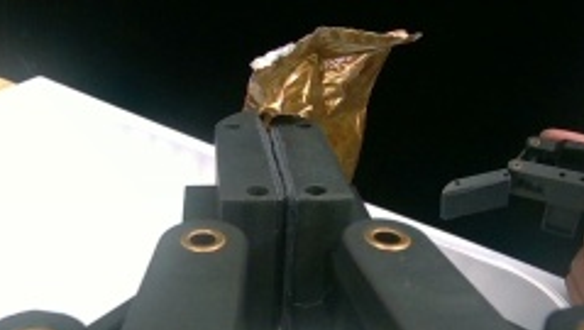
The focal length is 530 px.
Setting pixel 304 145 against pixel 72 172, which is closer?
pixel 304 145

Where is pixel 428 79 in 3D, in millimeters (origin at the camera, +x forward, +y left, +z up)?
(1134, -277, 176)

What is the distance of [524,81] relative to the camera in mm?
1080

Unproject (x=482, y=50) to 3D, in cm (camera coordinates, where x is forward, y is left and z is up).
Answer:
(108.1, -36.5, 22.3)

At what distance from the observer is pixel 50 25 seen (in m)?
1.39

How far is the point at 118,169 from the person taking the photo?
39.7 centimetres

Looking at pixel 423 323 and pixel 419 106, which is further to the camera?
pixel 419 106

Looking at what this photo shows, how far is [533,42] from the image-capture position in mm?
1049

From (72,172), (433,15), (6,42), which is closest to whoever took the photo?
(72,172)

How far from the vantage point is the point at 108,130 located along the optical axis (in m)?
0.45

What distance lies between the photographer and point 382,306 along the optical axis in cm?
6.5

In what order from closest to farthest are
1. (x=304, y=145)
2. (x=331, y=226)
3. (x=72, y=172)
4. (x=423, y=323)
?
(x=423, y=323) → (x=331, y=226) → (x=304, y=145) → (x=72, y=172)

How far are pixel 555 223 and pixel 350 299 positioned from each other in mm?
291

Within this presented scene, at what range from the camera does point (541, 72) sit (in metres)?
1.06

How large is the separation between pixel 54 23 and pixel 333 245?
1.50 meters

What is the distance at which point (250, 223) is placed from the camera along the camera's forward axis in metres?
0.09

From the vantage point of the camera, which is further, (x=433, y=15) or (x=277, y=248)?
(x=433, y=15)

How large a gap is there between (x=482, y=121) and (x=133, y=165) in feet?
2.92

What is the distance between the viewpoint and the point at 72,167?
384 millimetres

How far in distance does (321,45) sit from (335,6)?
1038 mm

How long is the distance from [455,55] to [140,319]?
1.12 metres

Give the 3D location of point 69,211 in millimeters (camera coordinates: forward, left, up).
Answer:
(339, 149, -31)

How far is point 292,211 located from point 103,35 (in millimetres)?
1407
